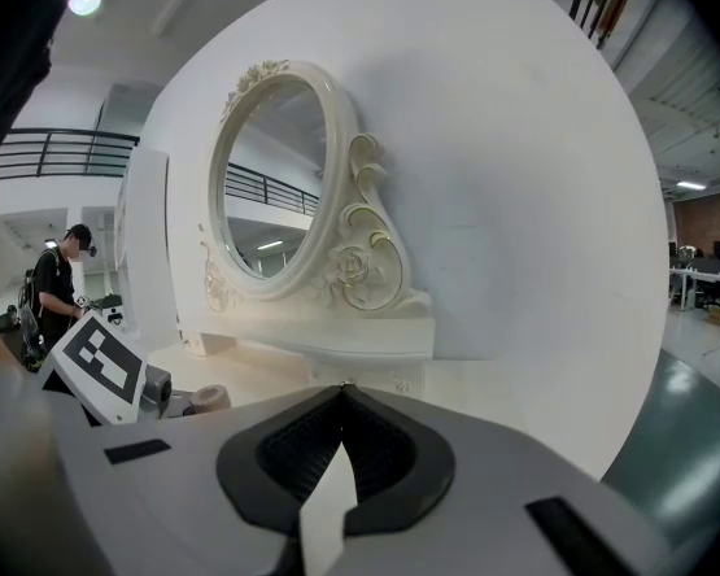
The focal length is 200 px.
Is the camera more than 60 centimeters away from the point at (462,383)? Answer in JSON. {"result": false}
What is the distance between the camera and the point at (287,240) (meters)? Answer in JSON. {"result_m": 0.428}
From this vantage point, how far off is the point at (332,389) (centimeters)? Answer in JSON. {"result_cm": 10.0}
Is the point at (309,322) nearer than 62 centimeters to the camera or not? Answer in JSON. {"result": true}
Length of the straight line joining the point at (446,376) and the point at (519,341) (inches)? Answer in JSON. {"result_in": 5.7}
